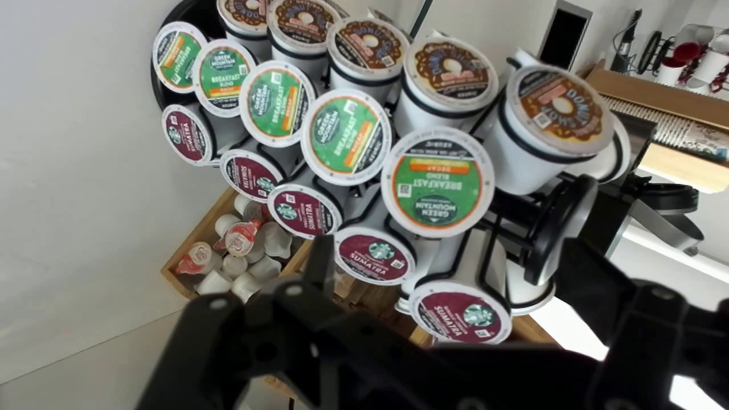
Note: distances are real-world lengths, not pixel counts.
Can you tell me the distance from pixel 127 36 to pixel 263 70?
15.7 centimetres

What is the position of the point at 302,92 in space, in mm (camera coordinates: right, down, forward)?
(-38, -67, 244)

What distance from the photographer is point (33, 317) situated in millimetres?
366

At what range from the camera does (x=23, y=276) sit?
0.347m

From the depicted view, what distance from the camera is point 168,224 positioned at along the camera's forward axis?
16.78 inches

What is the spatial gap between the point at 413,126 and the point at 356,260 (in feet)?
0.267

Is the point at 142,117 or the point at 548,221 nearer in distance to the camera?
the point at 548,221

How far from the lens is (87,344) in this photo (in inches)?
16.36

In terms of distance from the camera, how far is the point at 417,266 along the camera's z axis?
235 millimetres

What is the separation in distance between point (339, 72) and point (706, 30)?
2.101m

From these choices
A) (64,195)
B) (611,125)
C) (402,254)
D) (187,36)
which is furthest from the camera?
(64,195)

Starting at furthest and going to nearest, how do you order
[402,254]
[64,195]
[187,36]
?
[64,195] > [187,36] > [402,254]

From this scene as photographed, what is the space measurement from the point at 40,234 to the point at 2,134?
8.8cm

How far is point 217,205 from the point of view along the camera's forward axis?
1.501ft

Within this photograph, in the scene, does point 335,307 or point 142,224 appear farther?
point 142,224

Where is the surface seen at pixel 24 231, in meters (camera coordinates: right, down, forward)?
(-0.273, 0.020, 0.333)

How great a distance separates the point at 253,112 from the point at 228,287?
0.253m

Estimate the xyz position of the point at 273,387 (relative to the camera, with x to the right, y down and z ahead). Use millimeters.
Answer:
(-80, 154, 356)

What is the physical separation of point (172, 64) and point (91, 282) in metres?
0.224

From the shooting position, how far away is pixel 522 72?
18.8cm

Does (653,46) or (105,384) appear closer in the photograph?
(105,384)

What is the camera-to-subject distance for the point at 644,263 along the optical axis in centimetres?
227.1

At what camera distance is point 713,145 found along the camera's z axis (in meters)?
1.059
